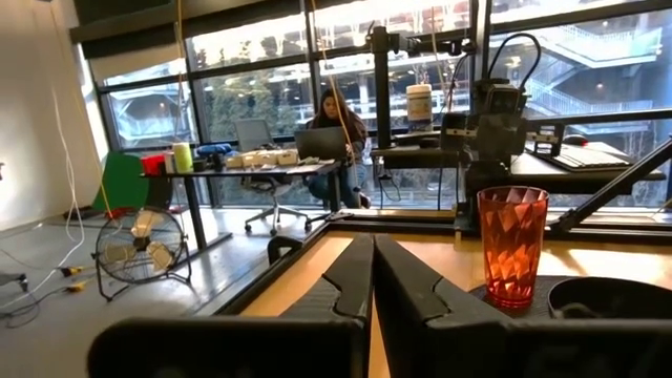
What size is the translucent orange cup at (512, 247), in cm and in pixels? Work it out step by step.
Real size ≈ 18.0 cm
Edge pixels: (512, 187), (512, 307)
Size in pixels = 307 − 187 = 120 px
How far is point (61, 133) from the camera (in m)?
3.76
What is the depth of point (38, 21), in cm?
356.0
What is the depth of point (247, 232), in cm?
318.0
